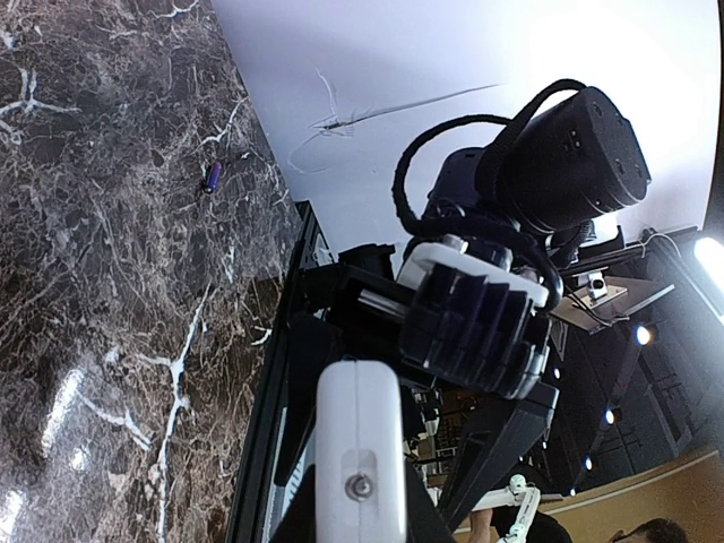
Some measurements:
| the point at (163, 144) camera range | 31 cm |
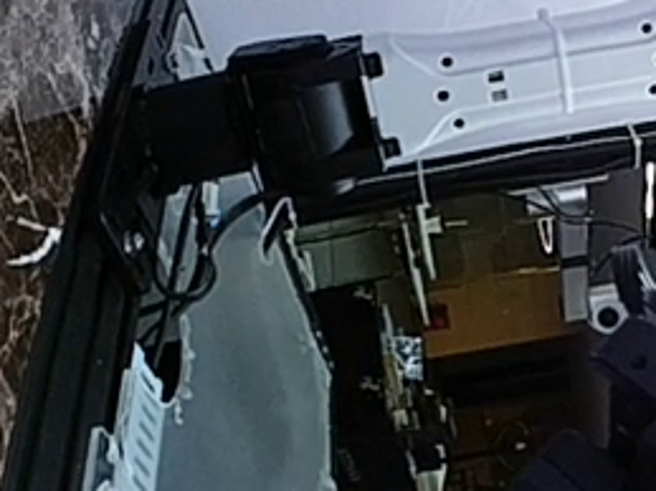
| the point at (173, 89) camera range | 50 cm |
